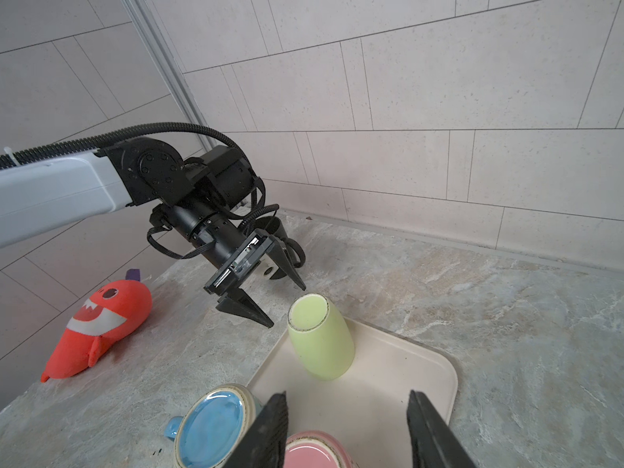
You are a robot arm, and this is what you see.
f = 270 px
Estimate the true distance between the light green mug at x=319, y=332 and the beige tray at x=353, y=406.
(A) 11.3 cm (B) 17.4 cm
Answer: A
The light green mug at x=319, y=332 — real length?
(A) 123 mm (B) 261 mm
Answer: A
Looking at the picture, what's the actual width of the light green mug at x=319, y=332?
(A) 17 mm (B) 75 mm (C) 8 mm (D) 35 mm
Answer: B
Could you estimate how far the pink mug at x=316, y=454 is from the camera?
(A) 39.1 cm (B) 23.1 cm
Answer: B
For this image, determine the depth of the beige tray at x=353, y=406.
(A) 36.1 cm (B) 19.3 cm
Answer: A
